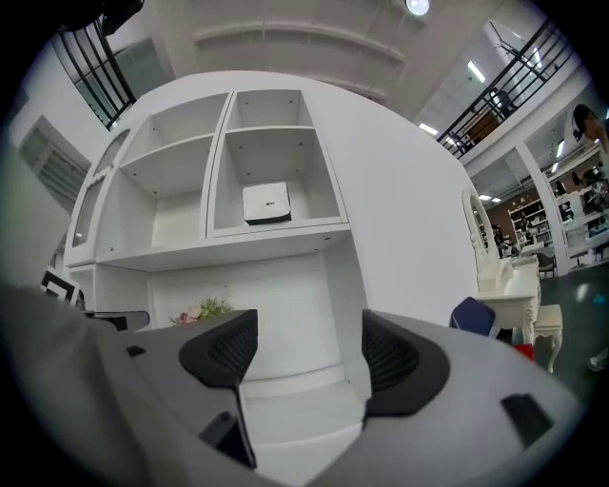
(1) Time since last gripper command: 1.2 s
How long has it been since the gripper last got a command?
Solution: It has been 1.2 s since the last gripper command.
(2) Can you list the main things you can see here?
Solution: Cabinet, boxy white item, flowers, dressing table, stool, railings, gripper
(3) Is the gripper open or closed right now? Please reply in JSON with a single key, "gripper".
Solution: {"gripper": "open"}
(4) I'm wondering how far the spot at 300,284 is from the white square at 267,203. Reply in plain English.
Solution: The actual distance between the white square at 267,203 and the spot at 300,284 is close to 12.5in.
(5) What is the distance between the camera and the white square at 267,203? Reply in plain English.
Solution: The image puts the white square at 267,203 at a depth of 9.9in.
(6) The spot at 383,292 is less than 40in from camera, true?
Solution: yes
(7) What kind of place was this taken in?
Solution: A large indoor room with a mezzanine
